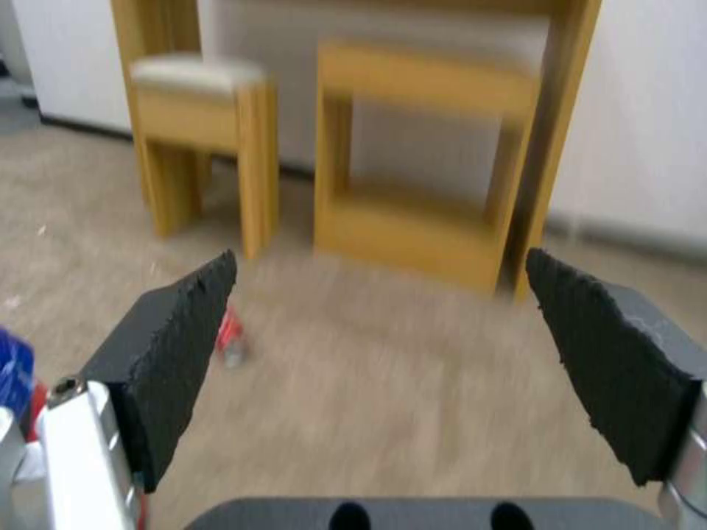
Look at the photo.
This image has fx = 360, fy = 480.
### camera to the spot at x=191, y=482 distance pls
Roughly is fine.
0.59 m

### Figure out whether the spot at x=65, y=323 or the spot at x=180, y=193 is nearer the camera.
The spot at x=65, y=323

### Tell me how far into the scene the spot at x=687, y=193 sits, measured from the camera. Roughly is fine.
1.19 m

